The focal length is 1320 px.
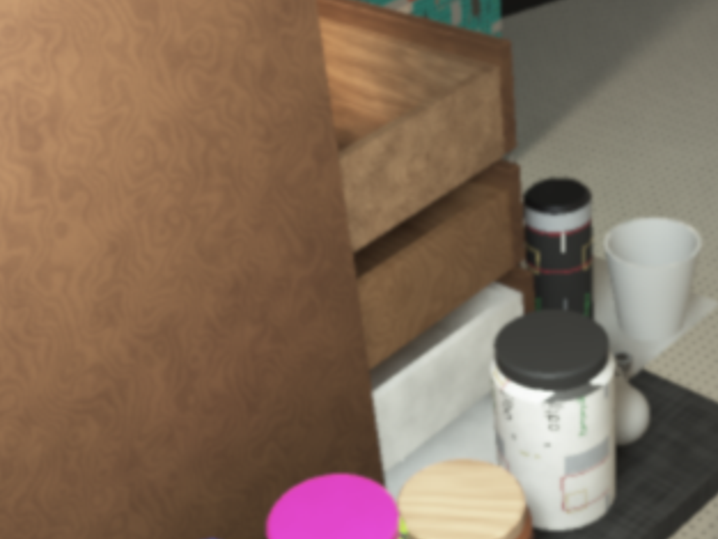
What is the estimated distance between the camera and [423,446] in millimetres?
1006

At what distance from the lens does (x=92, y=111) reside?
2.162ft

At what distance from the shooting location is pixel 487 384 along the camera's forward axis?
3.375 ft

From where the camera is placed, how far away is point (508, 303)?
3.322ft

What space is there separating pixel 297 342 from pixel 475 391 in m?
0.240

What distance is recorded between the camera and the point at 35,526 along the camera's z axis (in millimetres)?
717

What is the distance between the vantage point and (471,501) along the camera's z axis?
811mm

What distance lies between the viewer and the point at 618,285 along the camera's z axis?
106.4 cm

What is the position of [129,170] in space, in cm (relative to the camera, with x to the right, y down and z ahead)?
(-12.0, -5.1, 68.7)

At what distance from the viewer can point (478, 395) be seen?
1.025 meters

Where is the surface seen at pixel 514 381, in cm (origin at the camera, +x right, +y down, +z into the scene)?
(10.1, 7.3, 85.4)

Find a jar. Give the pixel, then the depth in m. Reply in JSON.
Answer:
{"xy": [556, 413], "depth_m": 0.851}
